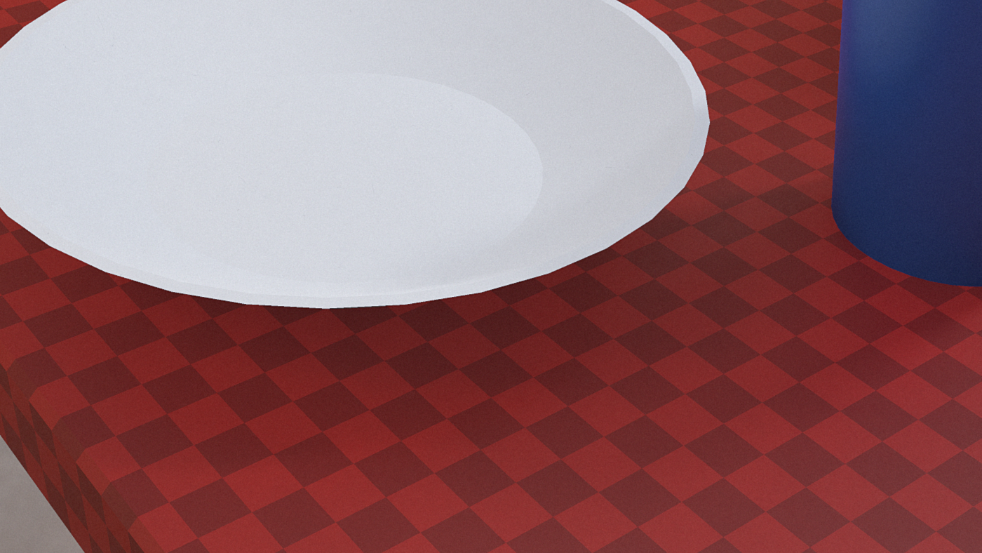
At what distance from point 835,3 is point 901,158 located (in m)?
0.131

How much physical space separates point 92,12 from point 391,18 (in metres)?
0.071

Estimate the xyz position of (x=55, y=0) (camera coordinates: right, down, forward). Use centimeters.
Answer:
(-11.6, -7.4, 38.8)

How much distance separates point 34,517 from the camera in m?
1.268

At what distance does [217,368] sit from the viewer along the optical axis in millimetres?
267

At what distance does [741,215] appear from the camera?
1.031ft

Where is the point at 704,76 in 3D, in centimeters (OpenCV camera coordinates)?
(5.4, -5.0, 36.5)

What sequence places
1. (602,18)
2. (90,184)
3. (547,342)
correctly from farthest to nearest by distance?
(602,18)
(90,184)
(547,342)

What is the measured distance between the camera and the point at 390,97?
34.3 cm

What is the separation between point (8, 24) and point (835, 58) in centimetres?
21.4

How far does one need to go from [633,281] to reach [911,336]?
0.181 ft

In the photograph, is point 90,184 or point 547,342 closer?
point 547,342

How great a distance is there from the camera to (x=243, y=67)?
347mm

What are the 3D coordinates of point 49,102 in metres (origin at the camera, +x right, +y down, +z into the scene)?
(-0.095, -0.037, 0.311)

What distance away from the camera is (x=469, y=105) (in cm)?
34.1

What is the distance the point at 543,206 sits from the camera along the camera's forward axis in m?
0.305

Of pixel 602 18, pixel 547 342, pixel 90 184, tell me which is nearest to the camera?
pixel 547 342

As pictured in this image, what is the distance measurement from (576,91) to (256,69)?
7.7 cm

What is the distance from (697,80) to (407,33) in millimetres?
80

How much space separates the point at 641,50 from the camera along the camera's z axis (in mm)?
330

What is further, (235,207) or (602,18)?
(602,18)

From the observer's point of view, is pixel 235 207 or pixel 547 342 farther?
pixel 235 207

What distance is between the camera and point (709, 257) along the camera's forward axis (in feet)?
0.988
